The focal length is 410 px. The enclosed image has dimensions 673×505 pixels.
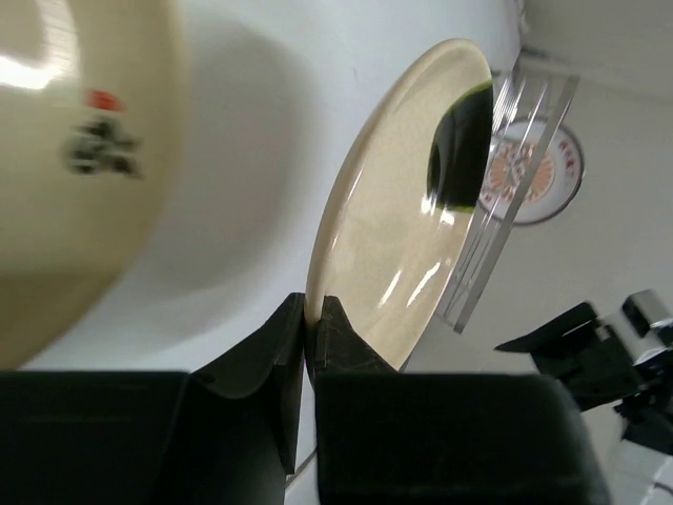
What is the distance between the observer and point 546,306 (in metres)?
0.937

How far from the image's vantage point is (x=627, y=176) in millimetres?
832

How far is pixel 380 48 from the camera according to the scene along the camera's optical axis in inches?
10.86

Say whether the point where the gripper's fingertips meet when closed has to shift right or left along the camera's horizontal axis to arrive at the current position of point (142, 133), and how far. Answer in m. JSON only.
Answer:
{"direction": "left", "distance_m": 0.053}

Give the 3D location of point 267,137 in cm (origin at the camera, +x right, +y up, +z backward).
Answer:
(-3.1, 6.1, -21.1)

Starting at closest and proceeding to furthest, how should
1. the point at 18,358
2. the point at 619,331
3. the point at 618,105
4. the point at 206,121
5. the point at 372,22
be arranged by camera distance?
the point at 18,358 → the point at 206,121 → the point at 372,22 → the point at 619,331 → the point at 618,105

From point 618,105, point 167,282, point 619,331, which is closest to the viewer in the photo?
point 167,282

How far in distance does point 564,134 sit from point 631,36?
0.576 ft

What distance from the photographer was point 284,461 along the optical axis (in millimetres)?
90

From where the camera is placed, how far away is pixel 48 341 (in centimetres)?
12.0

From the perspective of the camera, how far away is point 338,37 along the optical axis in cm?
22.8

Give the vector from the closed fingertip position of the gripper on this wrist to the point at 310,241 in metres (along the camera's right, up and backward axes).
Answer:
(-0.008, 0.028, -0.159)

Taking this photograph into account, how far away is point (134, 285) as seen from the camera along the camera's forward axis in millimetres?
175

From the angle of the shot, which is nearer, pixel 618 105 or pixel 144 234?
pixel 144 234

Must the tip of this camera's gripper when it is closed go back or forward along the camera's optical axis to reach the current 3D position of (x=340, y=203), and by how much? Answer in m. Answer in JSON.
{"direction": "back", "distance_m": 0.039}

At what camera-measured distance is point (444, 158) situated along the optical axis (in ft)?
0.647

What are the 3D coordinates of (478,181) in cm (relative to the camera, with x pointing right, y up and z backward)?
(8.0, 4.0, -21.8)

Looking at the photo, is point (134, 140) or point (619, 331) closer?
point (134, 140)

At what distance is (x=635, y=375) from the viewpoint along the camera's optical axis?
0.444m

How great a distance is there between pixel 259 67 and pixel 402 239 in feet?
0.338

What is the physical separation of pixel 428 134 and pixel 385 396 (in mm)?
161

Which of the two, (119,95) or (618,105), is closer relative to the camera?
(119,95)

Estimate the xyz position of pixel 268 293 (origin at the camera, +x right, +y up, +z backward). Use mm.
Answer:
(-41, -25, -285)

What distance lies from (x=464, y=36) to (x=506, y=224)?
0.318 m

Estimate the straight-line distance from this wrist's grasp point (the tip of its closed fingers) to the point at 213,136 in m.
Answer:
0.087

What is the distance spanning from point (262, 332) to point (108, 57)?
8.8 centimetres
